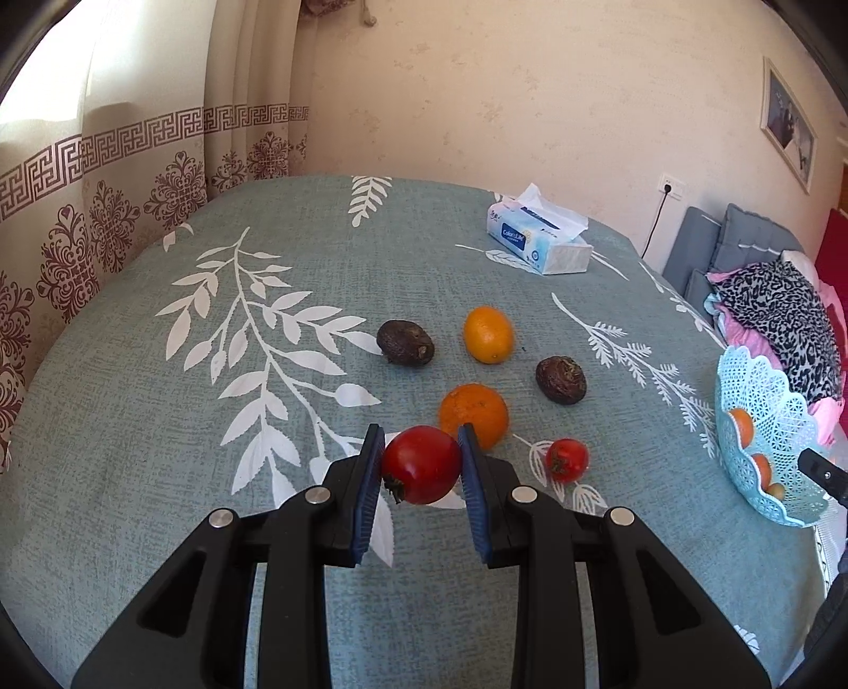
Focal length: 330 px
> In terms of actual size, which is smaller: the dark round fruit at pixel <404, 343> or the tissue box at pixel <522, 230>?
the dark round fruit
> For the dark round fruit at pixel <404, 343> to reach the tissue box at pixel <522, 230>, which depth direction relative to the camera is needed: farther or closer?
farther
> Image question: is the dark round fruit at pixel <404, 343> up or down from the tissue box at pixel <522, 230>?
down
